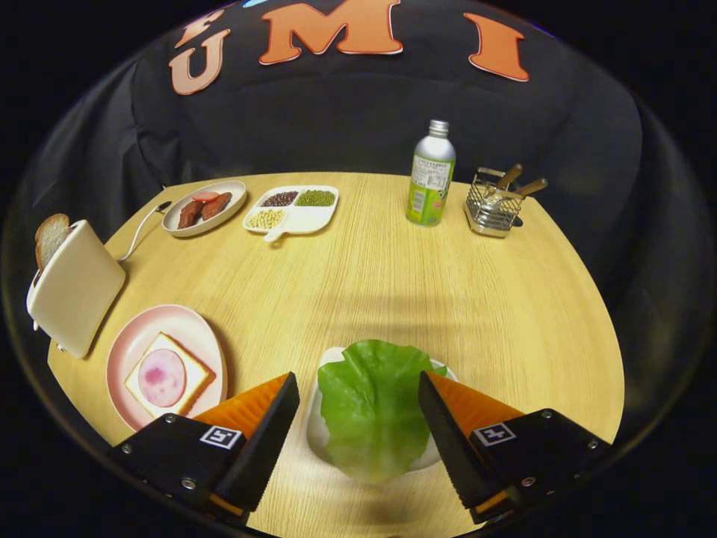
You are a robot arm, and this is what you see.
- Which sits closer to the camera, the wooden table near x=398, y=283 or the bread near x=192, y=369, in this frame?
- The bread is nearer the lens.
- Which sits closer to the camera, the surface at x=219, y=422 or the surface at x=207, y=308, in this frame?
- The surface at x=219, y=422 is nearer the lens.
- Which sits closer to the camera, the surface at x=302, y=323 or the surface at x=407, y=158, in this frame?
- The surface at x=302, y=323 is nearer the lens.
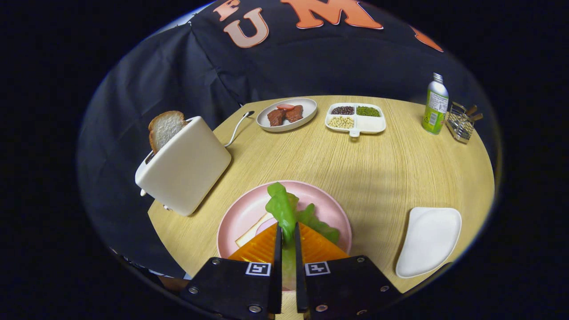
- Which sits closer to the camera, the pink plate near x=242, y=209 or the leafy greens near x=286, y=211, in this frame?
- The leafy greens is nearer the lens.
- Which sits closer to the camera, the surface at x=230, y=65 or the white toaster near x=184, y=167, in this frame?
- The white toaster near x=184, y=167 is nearer the lens.
- Which sits closer to the camera, the surface at x=197, y=72 or the wooden table near x=378, y=169, in this frame?
- The wooden table near x=378, y=169 is nearer the lens.
